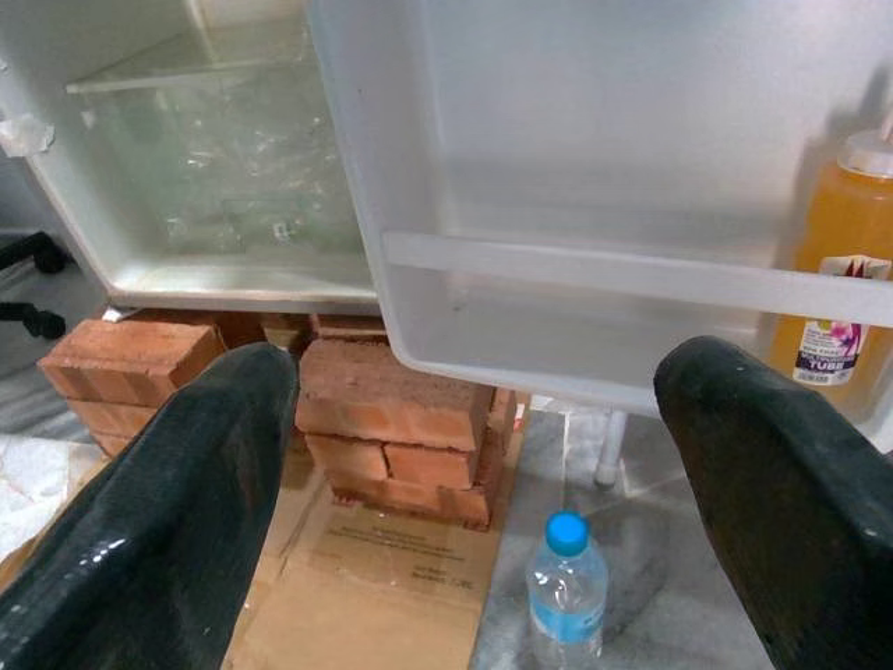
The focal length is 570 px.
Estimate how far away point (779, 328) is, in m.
0.347
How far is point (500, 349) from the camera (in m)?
0.445
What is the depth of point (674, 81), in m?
0.338
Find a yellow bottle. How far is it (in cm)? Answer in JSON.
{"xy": [835, 356], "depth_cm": 33.0}
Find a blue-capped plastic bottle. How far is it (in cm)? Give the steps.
Position in the image: (565, 571)
Endpoints: (528, 589), (606, 589)
Apparent span = 606 - 528 = 78 px
True span ≈ 6.4 cm
Depth = focal length · true span / apparent span = 570 · 6.4 / 78 = 46.8 cm
